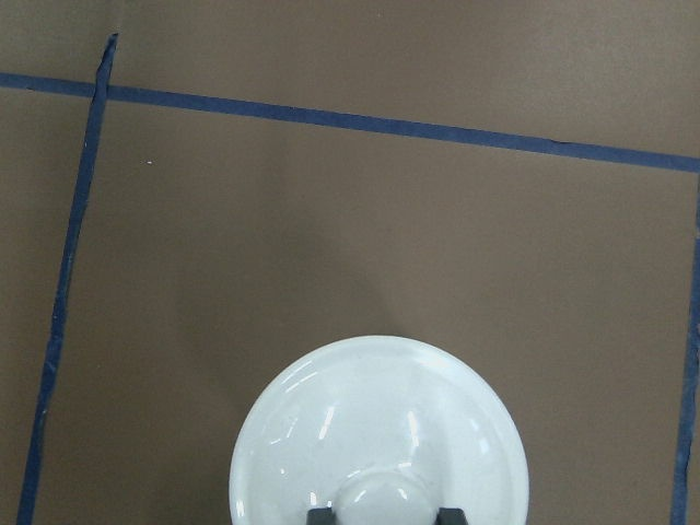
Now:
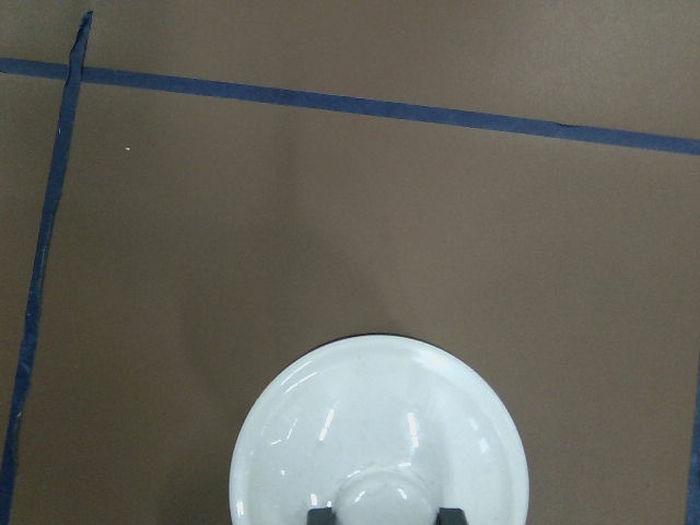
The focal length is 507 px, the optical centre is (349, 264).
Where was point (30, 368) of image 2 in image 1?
[55, 367]
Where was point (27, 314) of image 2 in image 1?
[54, 316]
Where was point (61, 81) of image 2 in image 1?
[88, 99]
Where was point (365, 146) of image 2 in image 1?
[371, 160]
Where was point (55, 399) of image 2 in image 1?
[78, 397]
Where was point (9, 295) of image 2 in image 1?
[36, 299]
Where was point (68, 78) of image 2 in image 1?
[94, 95]
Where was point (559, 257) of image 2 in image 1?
[553, 266]
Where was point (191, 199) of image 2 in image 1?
[208, 210]
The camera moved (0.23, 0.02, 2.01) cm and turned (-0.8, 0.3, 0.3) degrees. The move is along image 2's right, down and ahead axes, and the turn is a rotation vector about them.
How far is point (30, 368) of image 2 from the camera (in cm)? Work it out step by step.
Match in image 1: (55, 367)
Lens distortion: small
Without the rotation = (55, 367) rotated by (0.8, -0.3, -0.3) degrees = (53, 361)
Disparity in x = 53 - 30 = 23 px
Pixels from centre = 53 - 349 = -296 px
Depth = (focal length · move right - pixels from centre · move ahead) / disparity = (507 · 0.23 - (-296) · 2.01) / 23 = (116.61 - (-594.96)) / 23 = 711.57 / 23 = 30.9 cm
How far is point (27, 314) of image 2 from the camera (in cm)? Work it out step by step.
Match in image 1: (54, 316)
Lens distortion: small
Without the rotation = (54, 316) rotated by (0.8, -0.3, -0.3) degrees = (51, 311)
Disparity in x = 51 - 27 = 24 px
Pixels from centre = 51 - 349 = -298 px
Depth = (focal length · move right - pixels from centre · move ahead) / disparity = (507 · 0.23 - (-298) · 2.01) / 24 = (116.61 - (-598.98)) / 24 = 715.59 / 24 = 29.8 cm
